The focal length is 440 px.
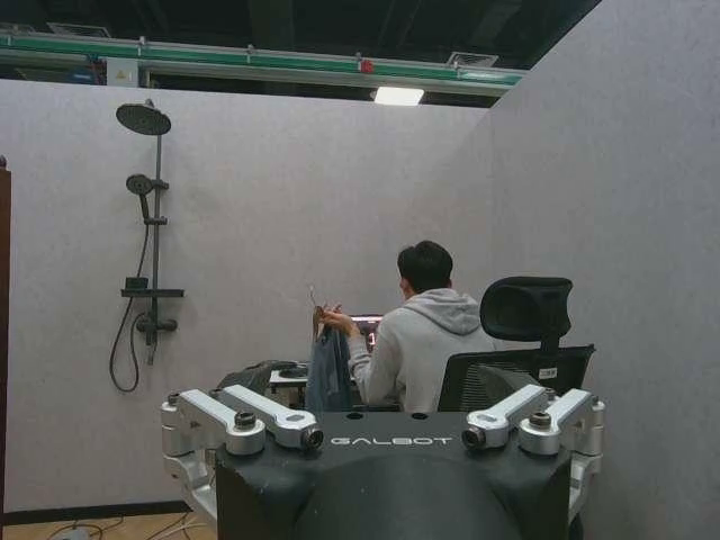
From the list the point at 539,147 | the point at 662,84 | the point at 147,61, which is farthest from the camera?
the point at 147,61

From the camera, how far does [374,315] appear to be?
224.7 centimetres

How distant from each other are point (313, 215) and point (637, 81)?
60.40 inches

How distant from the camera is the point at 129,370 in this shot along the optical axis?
7.291 feet

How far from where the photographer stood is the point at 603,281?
5.243 ft

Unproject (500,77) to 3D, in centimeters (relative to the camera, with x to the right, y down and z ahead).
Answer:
(146.3, -196.7, 442.1)

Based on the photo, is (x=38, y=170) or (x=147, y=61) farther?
(x=147, y=61)

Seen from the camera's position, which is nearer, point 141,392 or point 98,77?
point 141,392

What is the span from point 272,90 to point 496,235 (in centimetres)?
353.9

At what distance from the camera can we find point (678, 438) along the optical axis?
4.145ft

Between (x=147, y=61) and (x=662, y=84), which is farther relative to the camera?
(x=147, y=61)

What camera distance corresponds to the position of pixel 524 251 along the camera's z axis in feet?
7.076

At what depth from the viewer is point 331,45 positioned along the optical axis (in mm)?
5107

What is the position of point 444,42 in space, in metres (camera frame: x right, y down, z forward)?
(1.089, -2.779, 5.300)

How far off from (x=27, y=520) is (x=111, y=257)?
132.8 centimetres

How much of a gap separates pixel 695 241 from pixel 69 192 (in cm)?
262.3

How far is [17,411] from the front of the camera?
213.9 centimetres

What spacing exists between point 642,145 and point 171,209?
2.083 m

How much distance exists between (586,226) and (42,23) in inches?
194.24

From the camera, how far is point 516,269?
223.2 centimetres

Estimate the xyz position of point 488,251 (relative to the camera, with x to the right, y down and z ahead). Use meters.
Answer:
(0.770, -0.119, 2.535)

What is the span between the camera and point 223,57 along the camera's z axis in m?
3.932

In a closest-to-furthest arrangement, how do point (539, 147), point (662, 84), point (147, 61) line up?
point (662, 84), point (539, 147), point (147, 61)
